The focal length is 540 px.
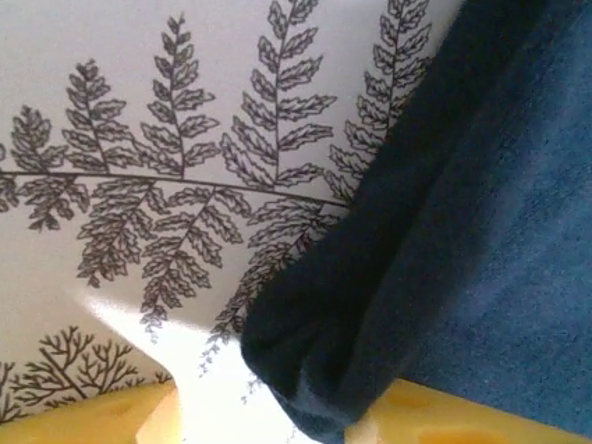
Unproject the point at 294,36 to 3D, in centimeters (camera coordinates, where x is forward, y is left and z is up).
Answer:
(7.2, 0.0, 2.5)

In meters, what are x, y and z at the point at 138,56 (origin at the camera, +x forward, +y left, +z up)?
(0.062, 0.019, 0.020)

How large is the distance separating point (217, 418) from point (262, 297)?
26 mm

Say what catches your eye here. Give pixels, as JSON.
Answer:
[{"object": "T-shirt", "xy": [521, 210]}]

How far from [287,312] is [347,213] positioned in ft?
0.06

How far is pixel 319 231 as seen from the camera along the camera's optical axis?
3.53 inches

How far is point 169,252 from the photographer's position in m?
0.08

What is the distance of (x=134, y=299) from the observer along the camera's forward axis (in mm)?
77

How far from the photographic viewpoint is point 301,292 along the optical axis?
8.9 centimetres

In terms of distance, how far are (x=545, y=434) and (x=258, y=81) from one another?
5.8cm

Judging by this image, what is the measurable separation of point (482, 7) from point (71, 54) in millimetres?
61

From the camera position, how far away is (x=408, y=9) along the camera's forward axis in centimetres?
7.9

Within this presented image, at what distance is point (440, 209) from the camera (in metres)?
0.08

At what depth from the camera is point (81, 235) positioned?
0.226 ft

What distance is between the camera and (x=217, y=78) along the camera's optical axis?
69 millimetres
